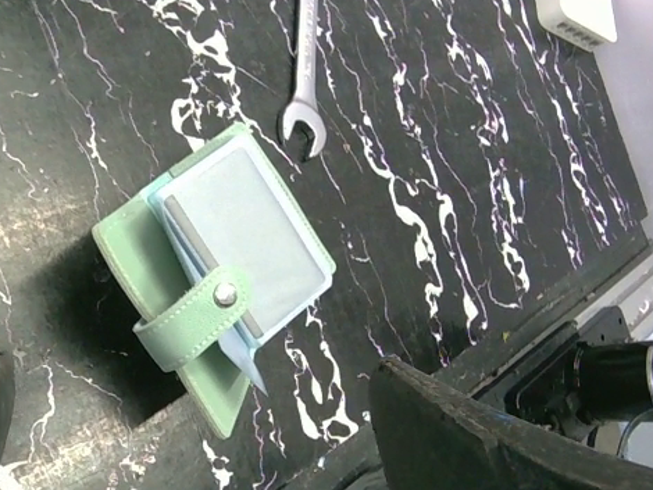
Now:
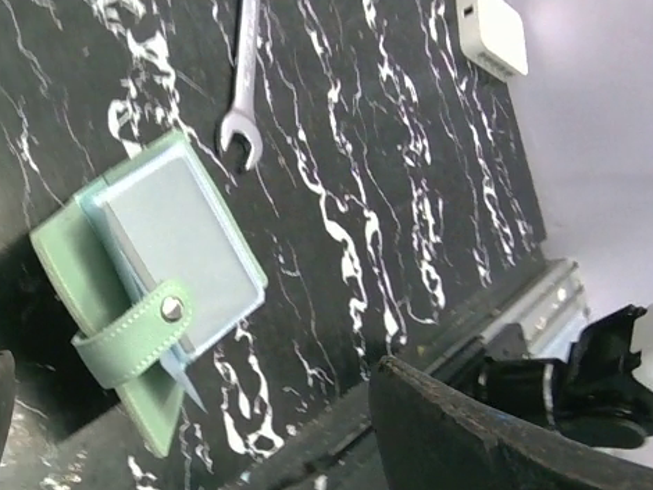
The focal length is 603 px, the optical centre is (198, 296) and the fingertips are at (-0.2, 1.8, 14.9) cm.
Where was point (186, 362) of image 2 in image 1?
[256, 348]
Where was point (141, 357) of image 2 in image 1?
[195, 342]
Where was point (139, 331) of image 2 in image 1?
[192, 316]
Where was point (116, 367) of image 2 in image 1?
[171, 351]
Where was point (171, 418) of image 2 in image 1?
[236, 402]
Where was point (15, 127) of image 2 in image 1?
[84, 128]
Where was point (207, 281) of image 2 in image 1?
[271, 267]
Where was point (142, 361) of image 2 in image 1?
[197, 345]
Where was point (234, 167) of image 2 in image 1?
[298, 156]
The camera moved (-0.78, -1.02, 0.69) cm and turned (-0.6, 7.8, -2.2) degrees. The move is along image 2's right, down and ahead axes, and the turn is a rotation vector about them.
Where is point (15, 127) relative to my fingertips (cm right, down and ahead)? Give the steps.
In image 1: (84, 128)
Lens distortion: small
Corrected for the turn = (84, 128) rotated by (0.6, -7.8, 2.2) degrees = (3, 109)
Shift in y = 109 − 127 = -18 px
Pixels from centre = 109 − 296 = -187 px
Depth = (focal length × move down − pixels from centre × move ahead) ÷ shift = (603 × (-1.02) − (-187) × 0.69) ÷ (-18) = (-615.06 − (-129.03)) ÷ (-18) = -486.03 ÷ (-18) = 27.0 cm
Right of the camera = (x − centre x) × depth ÷ focal length = (15 − 198) × 27.0 ÷ 603 = -8.2 cm
Down from the camera = (y − centre y) × depth ÷ focal length = (127 − 296) × 27.0 ÷ 603 = -7.6 cm
From the fingertips = (right, down, depth) − fingertips = (-8.2, -7.6, 27.0) − (-0.2, 1.8, 14.9) = (-8.0, -9.4, 12.1) cm
Would closing now pinch that exact spot? no
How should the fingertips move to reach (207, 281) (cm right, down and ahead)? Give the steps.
In image 1: (271, 267)
Lens distortion: small
Corrected for the turn = (271, 267) rotated by (0.6, -7.8, 2.2) degrees = (190, 262)
Shift in y = 262 − 281 = -19 px
Pixels from centre = 262 − 296 = -34 px
Depth = (focal length × move down − pixels from centre × move ahead) ÷ shift = (603 × (-1.02) − (-34) × 0.69) ÷ (-19) = (-615.06 − (-23.46)) ÷ (-19) = -591.6 ÷ (-19) = 31.1 cm
Right of the camera = (x − centre x) × depth ÷ focal length = (207 − 198) × 31.1 ÷ 603 = 0.5 cm
Down from the camera = (y − centre y) × depth ÷ focal length = (281 − 296) × 31.1 ÷ 603 = -0.8 cm
From the fingertips = (right, down, depth) − fingertips = (0.5, -0.8, 31.1) − (-0.2, 1.8, 14.9) = (0.7, -2.6, 16.2) cm
Would closing now pinch that exact spot? no
